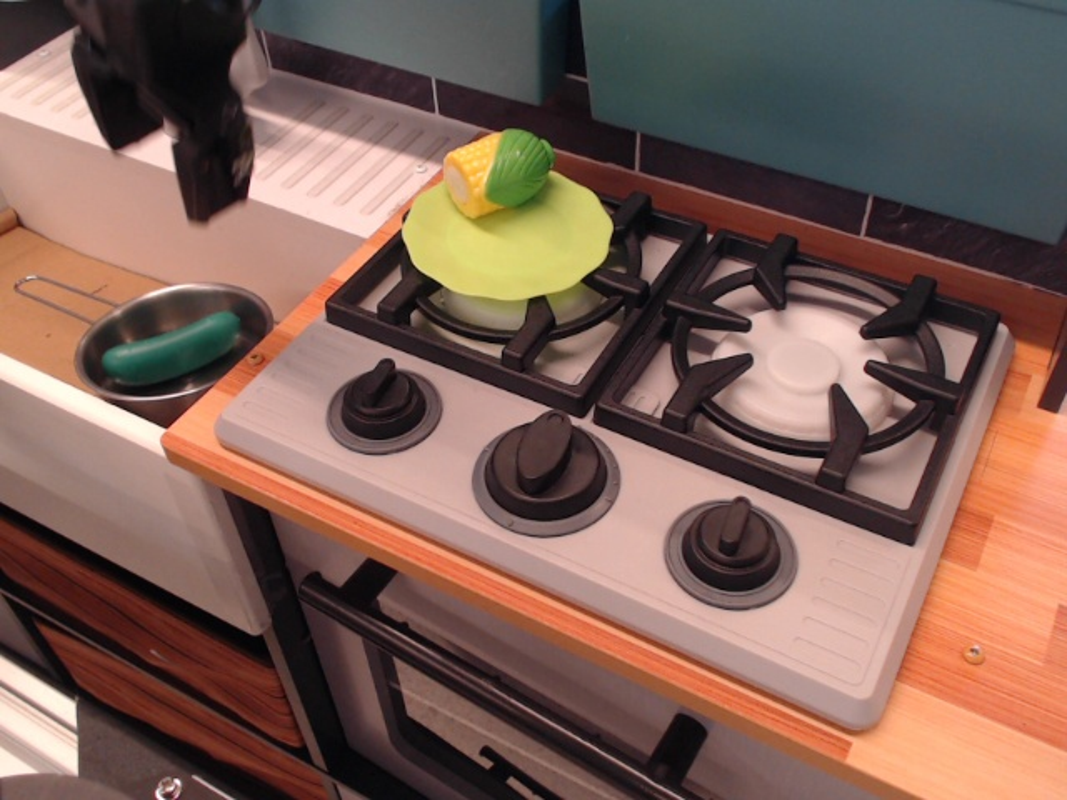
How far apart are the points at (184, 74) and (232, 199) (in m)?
0.063
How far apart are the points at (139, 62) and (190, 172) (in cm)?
4.4
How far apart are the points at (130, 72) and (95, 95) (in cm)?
4.8
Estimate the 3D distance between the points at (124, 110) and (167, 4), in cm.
9.9
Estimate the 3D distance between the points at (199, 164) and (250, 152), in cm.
2.6
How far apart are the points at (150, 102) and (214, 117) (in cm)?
4.5
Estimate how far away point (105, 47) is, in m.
0.387
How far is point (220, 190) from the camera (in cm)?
42.7
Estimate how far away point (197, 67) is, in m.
0.389
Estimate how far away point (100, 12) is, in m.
0.366
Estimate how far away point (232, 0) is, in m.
0.379
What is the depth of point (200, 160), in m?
0.389
